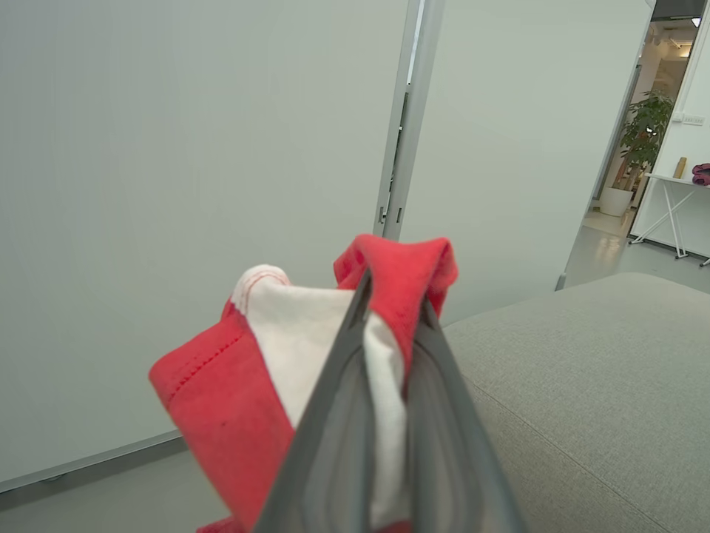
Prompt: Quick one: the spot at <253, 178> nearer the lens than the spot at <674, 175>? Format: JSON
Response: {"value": true}

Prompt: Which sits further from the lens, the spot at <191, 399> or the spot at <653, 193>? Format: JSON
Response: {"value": "spot at <653, 193>"}

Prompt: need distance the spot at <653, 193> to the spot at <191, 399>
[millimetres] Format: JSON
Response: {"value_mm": 4791}

